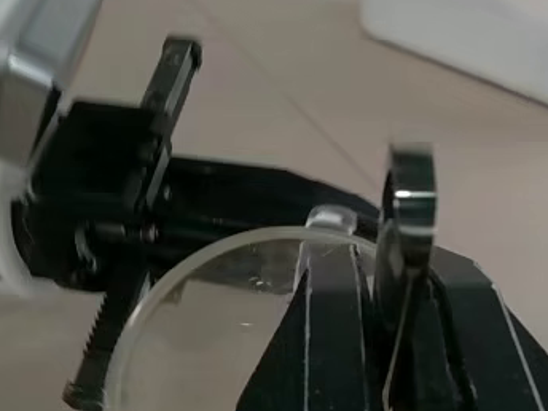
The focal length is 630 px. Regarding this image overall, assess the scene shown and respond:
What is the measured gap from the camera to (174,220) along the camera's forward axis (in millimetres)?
164

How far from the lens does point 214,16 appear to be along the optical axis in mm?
513

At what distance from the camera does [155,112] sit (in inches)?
6.96

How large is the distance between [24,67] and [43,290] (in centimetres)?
8.7

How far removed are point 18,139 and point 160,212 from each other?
3.7 cm

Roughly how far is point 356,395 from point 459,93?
1.319 feet

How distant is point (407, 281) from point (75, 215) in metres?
0.11

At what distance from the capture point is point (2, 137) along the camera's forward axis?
0.15 meters

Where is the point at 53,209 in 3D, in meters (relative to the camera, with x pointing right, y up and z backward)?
(-0.054, -0.001, -0.158)

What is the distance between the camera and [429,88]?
1.428 feet

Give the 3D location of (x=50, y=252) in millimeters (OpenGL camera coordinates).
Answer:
(-59, -13, -171)

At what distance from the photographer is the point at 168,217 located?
16.3 cm

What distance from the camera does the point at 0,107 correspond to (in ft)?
0.46

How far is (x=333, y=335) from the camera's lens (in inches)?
2.71

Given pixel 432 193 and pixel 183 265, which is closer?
pixel 432 193

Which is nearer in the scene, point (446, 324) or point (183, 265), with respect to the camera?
point (446, 324)

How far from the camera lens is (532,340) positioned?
0.223ft

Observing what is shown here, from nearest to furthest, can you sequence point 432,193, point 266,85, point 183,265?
point 432,193 < point 183,265 < point 266,85

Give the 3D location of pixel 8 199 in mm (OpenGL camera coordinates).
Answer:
(-69, 1, -168)

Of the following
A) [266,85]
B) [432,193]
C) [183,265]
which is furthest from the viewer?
[266,85]

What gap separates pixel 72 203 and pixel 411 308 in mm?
110

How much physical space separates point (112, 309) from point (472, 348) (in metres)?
0.11
